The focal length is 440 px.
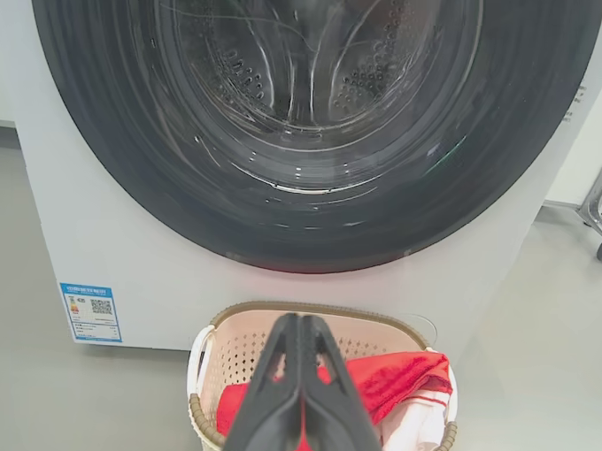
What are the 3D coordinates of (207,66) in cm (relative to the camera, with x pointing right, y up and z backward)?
(-9.2, 15.6, -43.9)

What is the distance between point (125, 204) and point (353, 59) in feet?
0.937

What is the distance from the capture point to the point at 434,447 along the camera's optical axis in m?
0.408

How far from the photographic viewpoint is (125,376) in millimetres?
566

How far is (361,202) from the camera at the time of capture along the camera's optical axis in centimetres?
45.4

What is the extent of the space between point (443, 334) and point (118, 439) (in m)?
0.435

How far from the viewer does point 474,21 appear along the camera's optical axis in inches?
15.80

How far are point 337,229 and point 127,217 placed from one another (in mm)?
235

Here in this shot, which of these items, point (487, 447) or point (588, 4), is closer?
point (588, 4)

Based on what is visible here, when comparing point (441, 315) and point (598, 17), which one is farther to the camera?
point (441, 315)

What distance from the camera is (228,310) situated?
517 mm

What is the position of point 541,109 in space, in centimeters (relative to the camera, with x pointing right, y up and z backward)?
(21.5, 10.4, -39.9)

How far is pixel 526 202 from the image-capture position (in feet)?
1.601

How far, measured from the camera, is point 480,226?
50.4 cm

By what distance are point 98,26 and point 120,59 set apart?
31mm

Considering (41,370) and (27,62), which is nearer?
(27,62)

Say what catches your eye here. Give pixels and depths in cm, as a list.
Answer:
- perforated steel drum [377,72]: 45.0 cm

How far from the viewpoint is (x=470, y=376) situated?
2.198ft
